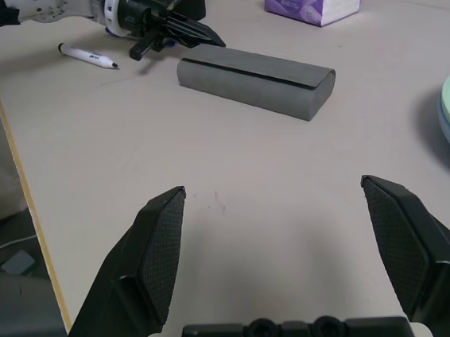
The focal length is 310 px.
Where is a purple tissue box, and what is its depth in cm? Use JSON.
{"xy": [316, 5], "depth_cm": 43.5}
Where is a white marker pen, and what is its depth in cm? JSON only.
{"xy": [94, 58], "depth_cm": 39.2}
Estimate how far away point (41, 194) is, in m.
0.24
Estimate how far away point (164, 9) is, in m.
0.35
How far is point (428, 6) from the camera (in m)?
0.49
